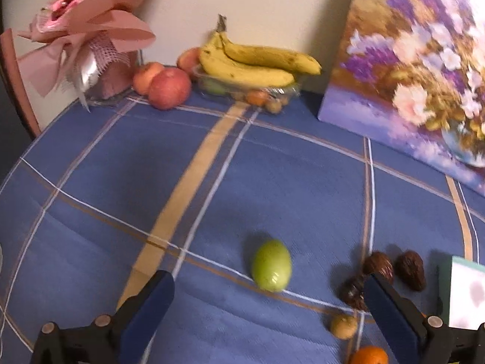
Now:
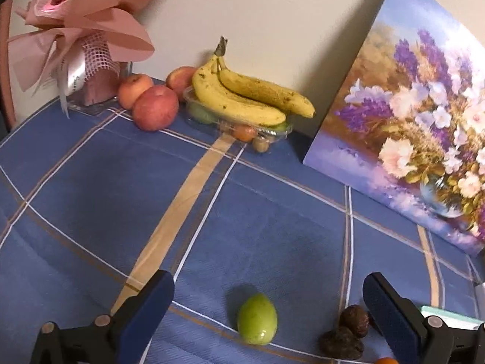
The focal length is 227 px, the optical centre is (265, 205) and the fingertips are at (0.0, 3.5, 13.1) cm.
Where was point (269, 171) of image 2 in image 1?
[283, 128]
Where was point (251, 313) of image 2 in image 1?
[262, 257]
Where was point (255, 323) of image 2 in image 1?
[266, 267]
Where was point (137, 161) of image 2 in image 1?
[155, 136]
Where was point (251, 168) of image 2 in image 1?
[264, 128]
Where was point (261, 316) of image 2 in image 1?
[273, 259]
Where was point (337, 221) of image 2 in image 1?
[357, 171]
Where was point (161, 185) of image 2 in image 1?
[178, 152]
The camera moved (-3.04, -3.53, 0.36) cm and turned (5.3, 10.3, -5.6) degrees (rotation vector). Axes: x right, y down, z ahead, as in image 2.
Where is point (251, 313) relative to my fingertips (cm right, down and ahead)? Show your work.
Match in image 1: (262, 257)
Lens distortion: small
Corrected for the turn = (262, 257) rotated by (-5.3, -10.3, 5.6) degrees = (214, 278)
Parallax in x = 214 - 251 = -37 px
Pixels from centre = 214 - 265 = -51 px
Depth = (focal length * move right - pixels from centre * move ahead) / parallax = (227 * (-3.04) - (-51) * 0.36) / (-37) = (-690.08 - (-18.36)) / (-37) = -671.72 / (-37) = 18.2 cm
Right of the camera: about -1.3 cm
Down from the camera: about 9.4 cm
Offset = (right, down, depth) - fingertips = (-1.3, 9.4, 18.2) - (0.0, 3.5, 13.1) = (-1.3, 5.9, 5.1) cm
If I closed now, would that point be between the fingertips? no
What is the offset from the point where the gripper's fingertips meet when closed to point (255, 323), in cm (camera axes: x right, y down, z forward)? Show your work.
Match in image 1: (266, 267)
Lens distortion: noticeable, but triangulation still works here
Corrected for the turn = (266, 267) rotated by (-5.3, -10.3, 5.6) degrees = (217, 289)
Parallax in x = 217 - 255 = -38 px
Pixels from centre = 217 - 265 = -48 px
Depth = (focal length * move right - pixels from centre * move ahead) / parallax = (227 * (-3.04) - (-48) * 0.36) / (-38) = (-690.08 - (-17.28)) / (-38) = -672.8 / (-38) = 17.7 cm
Right of the camera: about -0.9 cm
Down from the camera: about 10.2 cm
Offset = (right, down, depth) - fingertips = (-0.9, 10.2, 17.7) - (0.0, 3.5, 13.1) = (-0.9, 6.7, 4.6) cm
If I closed now, would that point be between the fingertips? no
